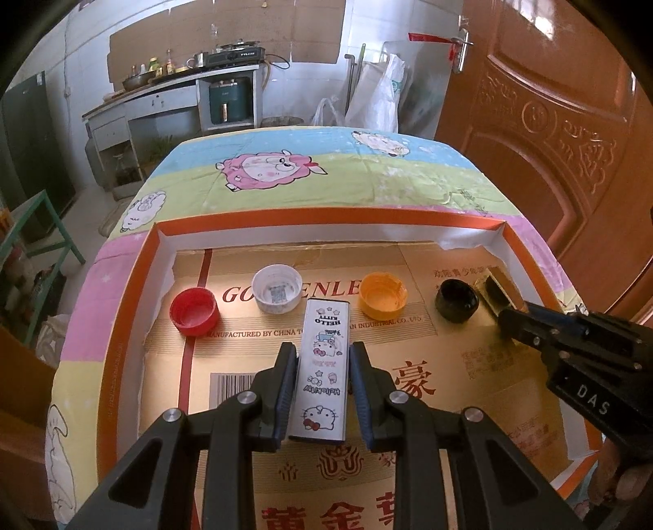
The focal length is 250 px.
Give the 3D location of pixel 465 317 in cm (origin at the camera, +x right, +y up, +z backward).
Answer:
(9.2, -2.1, -14.5)

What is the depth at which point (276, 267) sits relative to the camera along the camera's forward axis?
0.504 feet

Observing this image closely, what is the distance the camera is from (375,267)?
0.175 meters

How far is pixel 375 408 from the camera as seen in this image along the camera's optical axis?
74mm

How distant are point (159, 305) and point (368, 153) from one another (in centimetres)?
31.5

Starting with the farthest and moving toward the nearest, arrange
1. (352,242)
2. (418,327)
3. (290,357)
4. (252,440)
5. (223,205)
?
(223,205) > (352,242) > (418,327) > (290,357) > (252,440)

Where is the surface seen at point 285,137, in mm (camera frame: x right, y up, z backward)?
(-61, 232, -340)

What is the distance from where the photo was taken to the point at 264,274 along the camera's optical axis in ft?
0.491

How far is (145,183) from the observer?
0.835ft

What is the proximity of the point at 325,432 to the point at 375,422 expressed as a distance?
36 millimetres

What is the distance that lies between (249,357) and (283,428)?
5.8cm

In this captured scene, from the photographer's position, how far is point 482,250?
0.196 meters

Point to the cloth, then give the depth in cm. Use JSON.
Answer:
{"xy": [367, 171], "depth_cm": 27.5}

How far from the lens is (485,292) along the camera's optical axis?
162mm

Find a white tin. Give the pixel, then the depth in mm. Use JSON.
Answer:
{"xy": [323, 369], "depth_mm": 114}

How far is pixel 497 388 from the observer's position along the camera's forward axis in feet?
0.393

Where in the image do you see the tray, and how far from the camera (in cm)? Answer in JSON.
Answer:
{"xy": [327, 223], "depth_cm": 17.4}

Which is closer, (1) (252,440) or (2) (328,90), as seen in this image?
(1) (252,440)

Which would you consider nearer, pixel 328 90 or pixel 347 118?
pixel 347 118

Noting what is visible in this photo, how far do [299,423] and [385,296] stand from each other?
0.090 m
